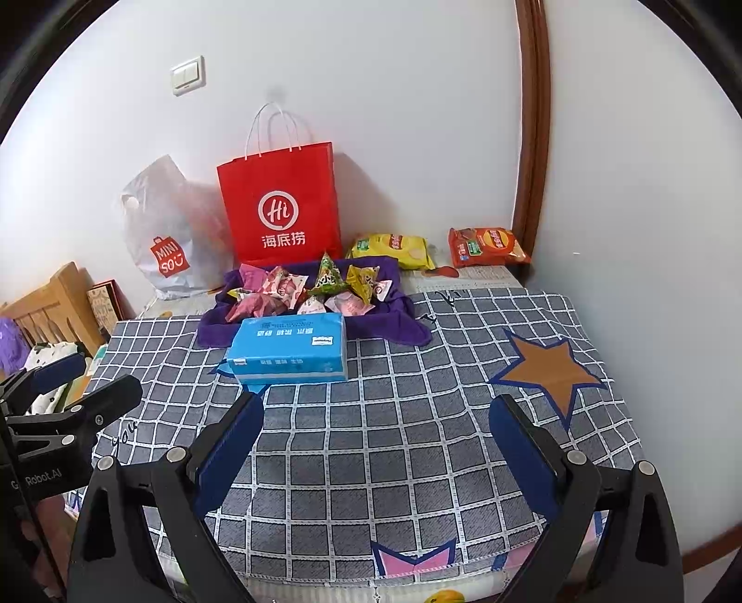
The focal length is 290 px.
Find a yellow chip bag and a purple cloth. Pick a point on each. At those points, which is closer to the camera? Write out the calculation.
Yellow chip bag: at (392, 247), depth ≈ 61.5 cm
Purple cloth: at (394, 324), depth ≈ 42.5 cm
Comparison: 42.5 < 61.5
Answer: purple cloth
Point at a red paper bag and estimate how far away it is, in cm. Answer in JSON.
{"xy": [283, 204], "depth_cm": 51.5}
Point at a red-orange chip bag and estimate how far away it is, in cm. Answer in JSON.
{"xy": [487, 247], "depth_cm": 62.5}
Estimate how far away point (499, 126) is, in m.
0.533
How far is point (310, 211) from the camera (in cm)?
52.7
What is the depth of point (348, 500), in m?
0.243
